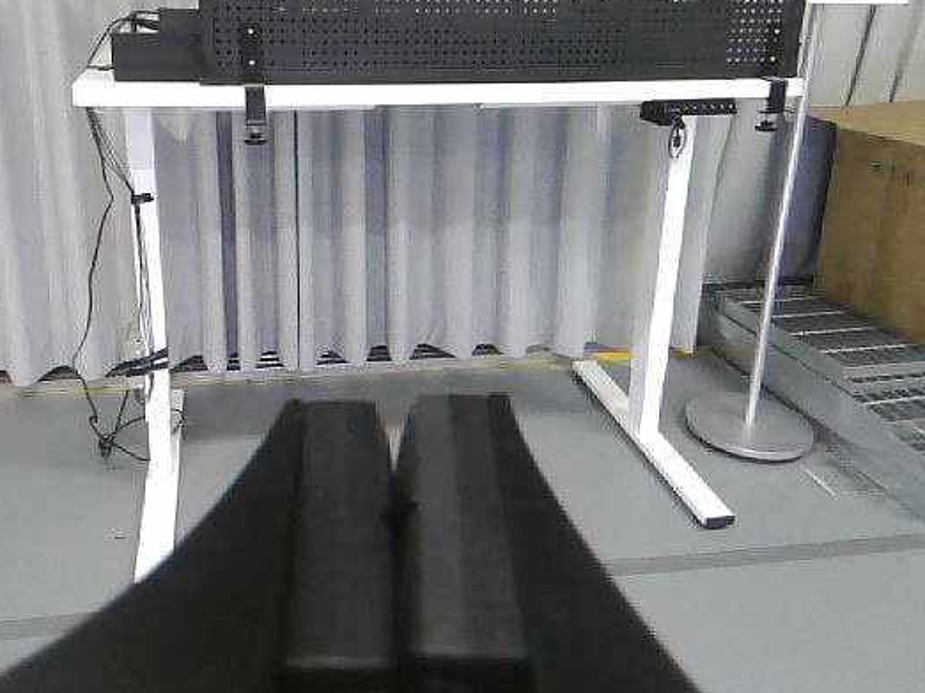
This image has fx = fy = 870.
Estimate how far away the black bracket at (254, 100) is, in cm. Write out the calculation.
True span ≈ 17.6 cm
Endpoints: (249, 23), (257, 143)
Span in pixels = √((257 - 249)² + (143 - 23)²) = 120 px
Distance = focal length × true span / span in pixels = 870 × 17.6 / 120 = 127.6 cm
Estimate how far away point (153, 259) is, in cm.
159.1
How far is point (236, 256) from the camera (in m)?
2.083
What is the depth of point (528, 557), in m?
0.083
